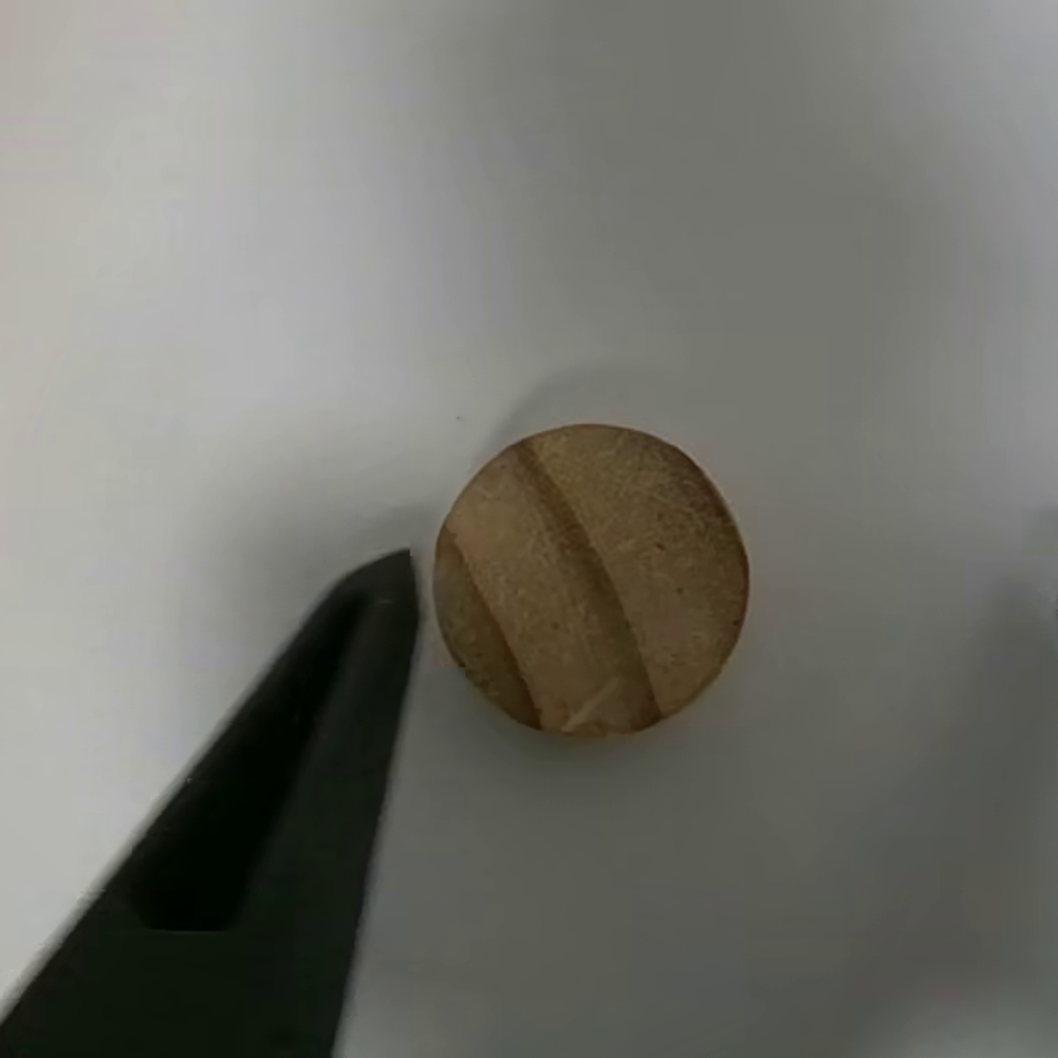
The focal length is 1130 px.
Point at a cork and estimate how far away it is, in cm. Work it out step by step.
Position in the image: (589, 570)
Endpoints: (519, 442), (659, 720)
Size in pixels = sqrt((659 - 519)**2 + (720 - 442)**2) = 311 px
Physical size ~ 3.2 cm
Depth = focal length * physical size / size in pixels = 1130 * 3.2 / 311 = 11.6 cm
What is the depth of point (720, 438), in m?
0.139
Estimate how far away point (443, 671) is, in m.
0.138
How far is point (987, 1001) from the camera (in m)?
0.133
